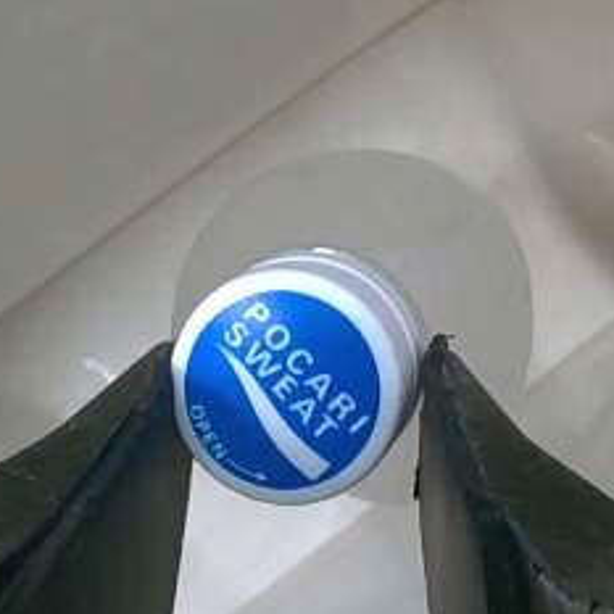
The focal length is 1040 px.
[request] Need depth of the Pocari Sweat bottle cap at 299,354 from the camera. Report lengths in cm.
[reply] approx. 12.4 cm
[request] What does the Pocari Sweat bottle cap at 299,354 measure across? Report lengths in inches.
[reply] approx. 1.3 in
